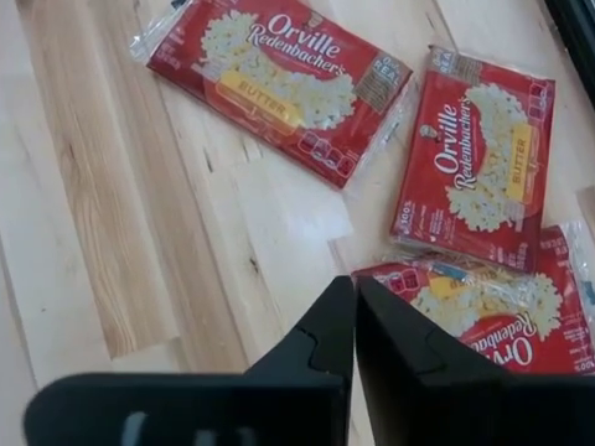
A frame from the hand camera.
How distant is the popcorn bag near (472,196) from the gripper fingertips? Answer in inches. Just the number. 8.2
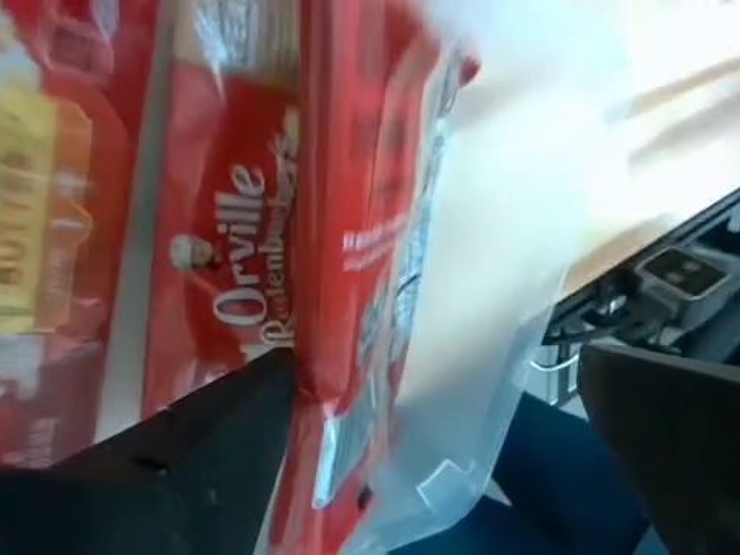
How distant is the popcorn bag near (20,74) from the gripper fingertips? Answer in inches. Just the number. 4.7
